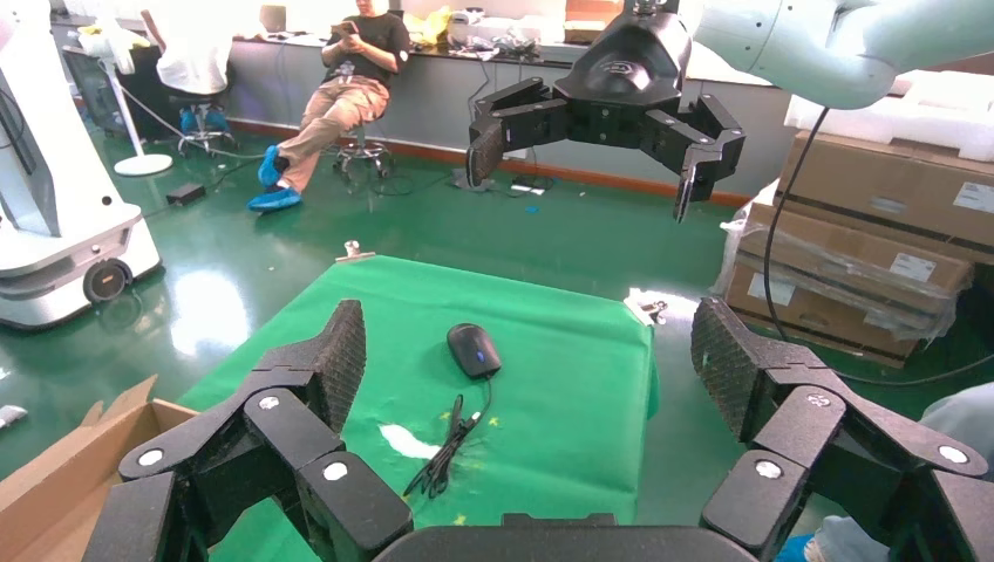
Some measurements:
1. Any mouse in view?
yes
